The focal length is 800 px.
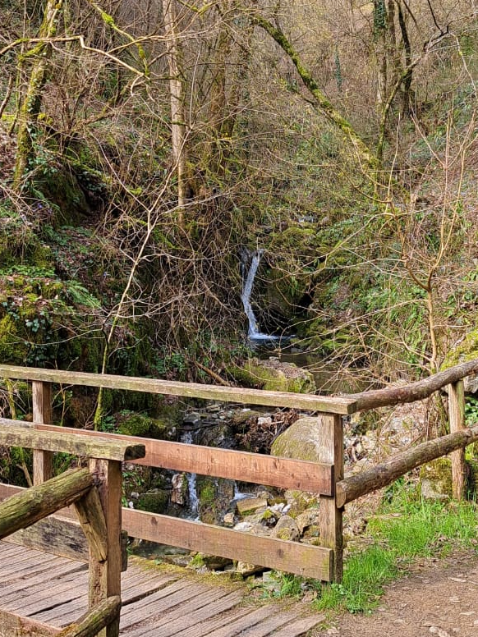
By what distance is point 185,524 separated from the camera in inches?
206

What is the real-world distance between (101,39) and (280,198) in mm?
3986

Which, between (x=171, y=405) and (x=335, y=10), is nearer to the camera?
(x=171, y=405)

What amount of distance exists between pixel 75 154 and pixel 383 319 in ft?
17.0

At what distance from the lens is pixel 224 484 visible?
1031cm

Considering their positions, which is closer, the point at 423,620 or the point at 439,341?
the point at 423,620

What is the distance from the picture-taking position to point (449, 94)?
1770cm

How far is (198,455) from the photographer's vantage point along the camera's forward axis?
5320 mm

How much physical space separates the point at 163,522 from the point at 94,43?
9.17 meters

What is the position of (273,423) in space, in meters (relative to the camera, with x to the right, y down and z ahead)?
(0.47, 1.37, 10.96)

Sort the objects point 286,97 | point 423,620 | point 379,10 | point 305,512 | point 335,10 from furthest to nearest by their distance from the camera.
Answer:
point 335,10, point 379,10, point 286,97, point 305,512, point 423,620

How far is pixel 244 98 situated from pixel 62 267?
482 centimetres

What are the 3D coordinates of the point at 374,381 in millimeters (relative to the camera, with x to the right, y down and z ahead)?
(1632, 737, 9702)

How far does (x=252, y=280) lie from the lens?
1509 cm

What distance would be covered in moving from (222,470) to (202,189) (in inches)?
305

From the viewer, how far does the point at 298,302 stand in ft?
51.4

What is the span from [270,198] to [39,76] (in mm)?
4563

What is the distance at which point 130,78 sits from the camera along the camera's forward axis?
11871 millimetres

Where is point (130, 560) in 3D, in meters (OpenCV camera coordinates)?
(-0.73, 1.62, 5.76)

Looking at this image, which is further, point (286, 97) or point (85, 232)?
point (286, 97)

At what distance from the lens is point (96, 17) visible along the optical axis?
39.6 feet

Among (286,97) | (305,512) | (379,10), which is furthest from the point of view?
(379,10)

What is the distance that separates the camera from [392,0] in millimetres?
15866
